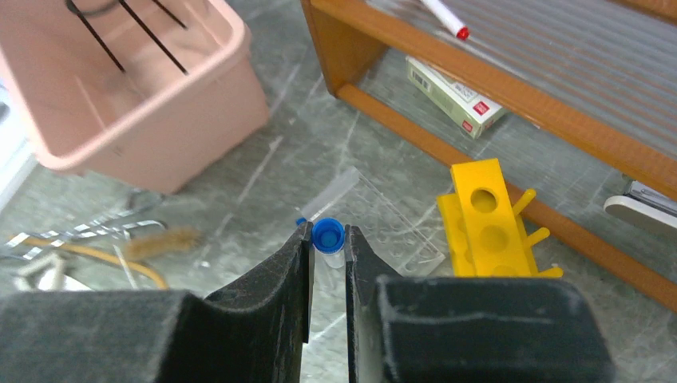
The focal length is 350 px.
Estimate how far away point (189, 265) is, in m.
0.394
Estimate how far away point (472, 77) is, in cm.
24.4
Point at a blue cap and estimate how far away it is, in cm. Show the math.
Pixel: (327, 229)
Edges: (328, 218), (328, 253)
Span in pixels = 253 - 218 = 35 px
Actual span ≈ 1.4 cm
Depth = focal length × actual span / span in pixels = 350 × 1.4 / 35 = 14.0 cm
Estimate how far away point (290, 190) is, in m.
0.408
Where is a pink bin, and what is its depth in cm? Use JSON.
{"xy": [140, 124], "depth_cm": 29.5}
